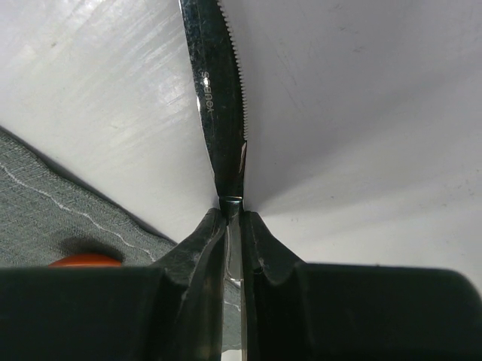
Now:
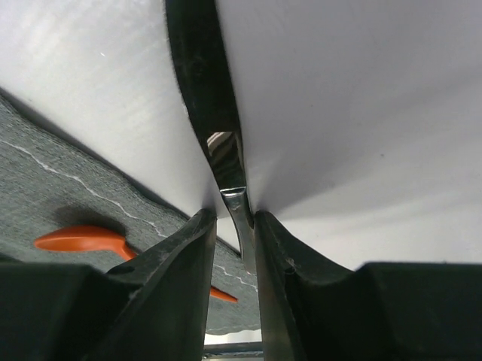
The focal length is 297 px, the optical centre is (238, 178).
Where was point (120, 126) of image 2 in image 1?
[127, 176]
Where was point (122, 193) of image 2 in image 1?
[124, 227]
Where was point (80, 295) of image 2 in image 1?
on the gripper
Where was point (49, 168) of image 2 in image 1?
[64, 207]
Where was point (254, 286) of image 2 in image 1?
[237, 305]
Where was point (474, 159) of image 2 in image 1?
[401, 200]
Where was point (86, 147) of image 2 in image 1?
[98, 191]
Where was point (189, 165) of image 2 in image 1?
[181, 204]
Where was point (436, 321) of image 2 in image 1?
on the gripper
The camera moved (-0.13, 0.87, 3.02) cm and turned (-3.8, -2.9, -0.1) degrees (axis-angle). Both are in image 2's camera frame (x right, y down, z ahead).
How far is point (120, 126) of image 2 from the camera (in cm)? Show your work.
Match in image 1: (127, 176)
Lens distortion: small
Corrected for the turn = (127, 176) rotated by (3.8, 2.9, 0.1) degrees = (144, 156)
Shift in y = 156 − 126 = 30 px
Pixels from centre = 156 − 178 = -22 px
Depth = (focal length × move down − pixels from centre × move ahead) ÷ shift = (297 × 0.87 − (-22) × 3.02) ÷ 30 = (258.39 − (-66.44)) ÷ 30 = 324.83 ÷ 30 = 10.8 cm
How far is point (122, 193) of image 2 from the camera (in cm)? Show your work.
Match in image 1: (124, 227)
Lens distortion: small
Corrected for the turn = (124, 227) rotated by (3.8, 2.9, 0.1) degrees = (142, 206)
Shift in x = 142 − 122 = 20 px
Pixels from centre = 142 − 238 = -96 px
Depth = (focal length × move right − pixels from centre × move ahead) ÷ shift = (297 × (-0.13) − (-96) × 3.02) ÷ 20 = (-38.61 − (-289.92)) ÷ 20 = 251.31 ÷ 20 = 12.6 cm
